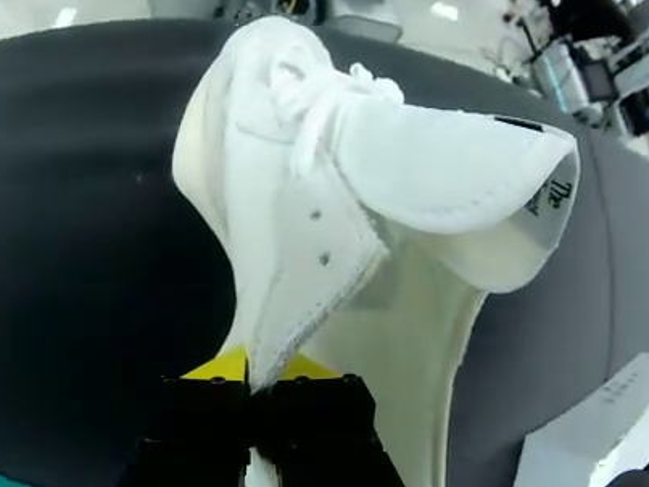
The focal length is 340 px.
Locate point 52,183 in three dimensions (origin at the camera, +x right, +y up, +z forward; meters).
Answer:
(-0.187, 0.039, 0.178)

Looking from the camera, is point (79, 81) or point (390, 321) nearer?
point (390, 321)

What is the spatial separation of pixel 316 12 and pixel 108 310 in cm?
106.7

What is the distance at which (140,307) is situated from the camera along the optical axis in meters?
0.187

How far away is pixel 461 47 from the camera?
1414mm

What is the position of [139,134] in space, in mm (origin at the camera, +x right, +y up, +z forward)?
(-127, 75, 202)

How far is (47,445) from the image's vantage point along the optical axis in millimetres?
148

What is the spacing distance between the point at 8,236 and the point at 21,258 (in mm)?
22

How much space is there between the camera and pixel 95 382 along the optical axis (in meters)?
0.170

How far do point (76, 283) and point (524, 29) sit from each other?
2.586 meters

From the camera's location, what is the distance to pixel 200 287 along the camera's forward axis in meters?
0.201

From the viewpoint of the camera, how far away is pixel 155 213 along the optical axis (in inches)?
7.79

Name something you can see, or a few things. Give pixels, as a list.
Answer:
- shoe (345, 192)

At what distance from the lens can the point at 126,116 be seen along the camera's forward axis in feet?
0.659

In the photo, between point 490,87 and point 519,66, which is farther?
point 519,66

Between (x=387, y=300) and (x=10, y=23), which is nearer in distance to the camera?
(x=387, y=300)

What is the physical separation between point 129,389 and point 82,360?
0.036 metres

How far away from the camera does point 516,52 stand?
1577mm
